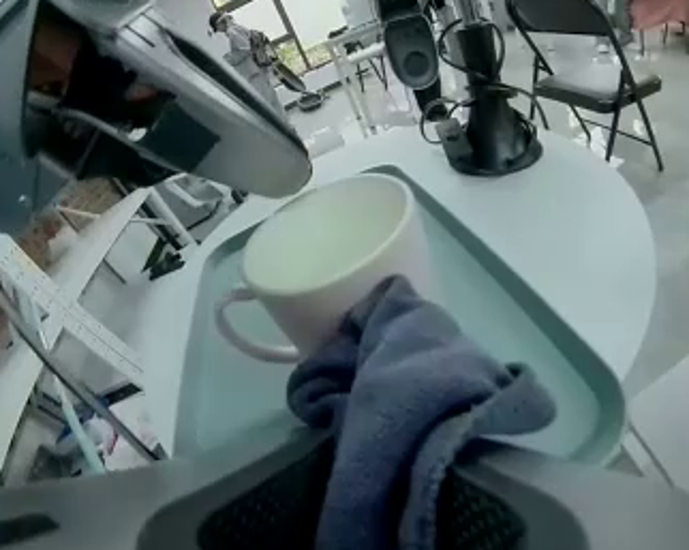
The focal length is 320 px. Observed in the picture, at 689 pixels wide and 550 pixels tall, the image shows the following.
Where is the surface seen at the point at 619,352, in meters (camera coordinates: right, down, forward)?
(0.141, 0.041, 0.133)

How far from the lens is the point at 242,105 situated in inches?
4.86

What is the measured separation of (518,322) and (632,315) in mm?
65

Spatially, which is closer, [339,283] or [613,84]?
[339,283]

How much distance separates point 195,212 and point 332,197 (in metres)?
2.370

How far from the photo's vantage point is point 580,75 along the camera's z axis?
0.957m

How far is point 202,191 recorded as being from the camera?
1787mm

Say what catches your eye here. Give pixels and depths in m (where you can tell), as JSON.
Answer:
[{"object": "dark blue cloth", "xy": [407, 407], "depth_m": 0.084}, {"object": "mug", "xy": [319, 260]}]

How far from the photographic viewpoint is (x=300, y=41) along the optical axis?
3.708 metres

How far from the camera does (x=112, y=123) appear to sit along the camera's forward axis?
0.094m

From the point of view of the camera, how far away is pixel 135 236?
6.980ft

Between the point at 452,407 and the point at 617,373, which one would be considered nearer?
the point at 452,407

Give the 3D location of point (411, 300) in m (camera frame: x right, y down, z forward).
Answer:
(0.024, 0.009, 0.116)

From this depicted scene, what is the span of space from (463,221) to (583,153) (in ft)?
0.535

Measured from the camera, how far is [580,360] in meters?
0.137

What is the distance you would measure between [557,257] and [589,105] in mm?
1117

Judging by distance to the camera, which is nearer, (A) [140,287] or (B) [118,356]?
(B) [118,356]

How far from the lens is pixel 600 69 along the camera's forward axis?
939 millimetres
